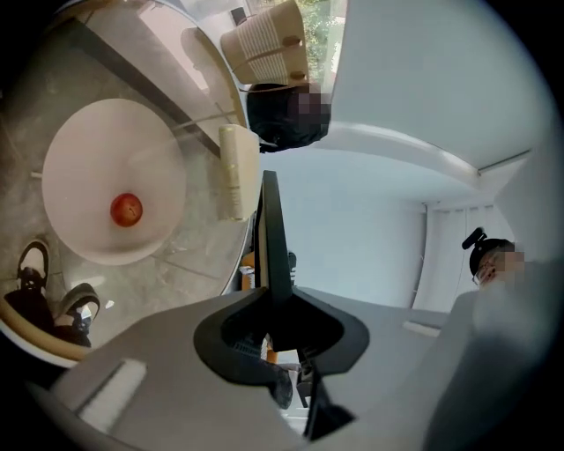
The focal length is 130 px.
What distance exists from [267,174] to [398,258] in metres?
2.29

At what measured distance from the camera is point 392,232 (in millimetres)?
1556

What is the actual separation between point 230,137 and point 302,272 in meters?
1.77

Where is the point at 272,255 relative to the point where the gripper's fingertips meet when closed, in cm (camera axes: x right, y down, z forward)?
(-1.4, -2.9, -0.6)

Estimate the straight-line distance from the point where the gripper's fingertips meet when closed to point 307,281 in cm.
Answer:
181.3

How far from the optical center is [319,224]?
5.611 feet

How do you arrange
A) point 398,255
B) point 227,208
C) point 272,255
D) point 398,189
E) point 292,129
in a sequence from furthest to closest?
point 398,255, point 398,189, point 292,129, point 227,208, point 272,255

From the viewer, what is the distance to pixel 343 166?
3.010 ft

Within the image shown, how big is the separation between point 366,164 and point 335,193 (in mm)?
873

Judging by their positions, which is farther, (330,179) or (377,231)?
(377,231)

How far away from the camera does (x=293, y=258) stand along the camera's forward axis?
67.37 inches

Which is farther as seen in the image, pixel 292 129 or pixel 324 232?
pixel 324 232

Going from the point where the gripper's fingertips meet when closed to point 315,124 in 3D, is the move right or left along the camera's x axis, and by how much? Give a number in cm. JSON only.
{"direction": "right", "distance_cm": 12.9}

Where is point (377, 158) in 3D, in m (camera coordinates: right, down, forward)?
(0.638, -0.431, 0.711)

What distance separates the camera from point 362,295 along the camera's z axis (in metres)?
1.60

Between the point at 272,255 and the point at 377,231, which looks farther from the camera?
the point at 377,231

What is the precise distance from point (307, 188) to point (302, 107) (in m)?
1.22

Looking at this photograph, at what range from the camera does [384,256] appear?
1.57m

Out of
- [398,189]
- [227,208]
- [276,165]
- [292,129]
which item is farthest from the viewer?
[398,189]

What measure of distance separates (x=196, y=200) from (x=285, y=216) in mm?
1383

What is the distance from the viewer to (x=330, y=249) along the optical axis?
1.69 metres

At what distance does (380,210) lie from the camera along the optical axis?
5.205 feet

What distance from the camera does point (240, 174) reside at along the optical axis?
0.920 ft

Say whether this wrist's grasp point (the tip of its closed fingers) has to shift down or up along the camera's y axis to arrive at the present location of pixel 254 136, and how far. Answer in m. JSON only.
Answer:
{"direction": "up", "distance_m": 0.298}

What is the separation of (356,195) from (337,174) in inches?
29.92

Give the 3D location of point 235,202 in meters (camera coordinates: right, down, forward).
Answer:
(-0.105, -0.051, 0.297)

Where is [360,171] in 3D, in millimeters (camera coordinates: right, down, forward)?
(645, -428, 936)
